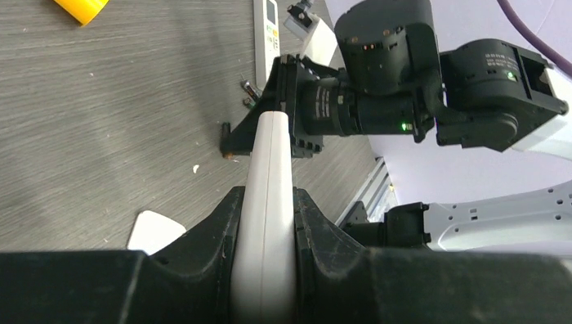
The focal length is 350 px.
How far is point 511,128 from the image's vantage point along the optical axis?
0.267 metres

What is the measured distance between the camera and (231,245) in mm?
95

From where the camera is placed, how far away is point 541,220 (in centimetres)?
41.6

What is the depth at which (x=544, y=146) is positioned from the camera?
0.300 m

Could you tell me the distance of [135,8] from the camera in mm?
334

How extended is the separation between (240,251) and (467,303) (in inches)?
2.60

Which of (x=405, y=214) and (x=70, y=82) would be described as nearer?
(x=70, y=82)

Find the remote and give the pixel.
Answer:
(270, 141)

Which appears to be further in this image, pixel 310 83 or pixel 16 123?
pixel 310 83

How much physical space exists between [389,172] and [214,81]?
0.562 metres

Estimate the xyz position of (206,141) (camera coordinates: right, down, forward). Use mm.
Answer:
(-88, -22, 385)

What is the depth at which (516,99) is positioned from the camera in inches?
10.17

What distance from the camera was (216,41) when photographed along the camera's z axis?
0.428 m

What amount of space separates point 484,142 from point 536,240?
0.744ft

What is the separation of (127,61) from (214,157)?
0.435ft

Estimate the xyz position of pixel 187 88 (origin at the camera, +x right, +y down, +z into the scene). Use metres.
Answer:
(-0.107, -0.079, 0.375)

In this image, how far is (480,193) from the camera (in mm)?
782

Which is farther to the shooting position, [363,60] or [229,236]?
[363,60]
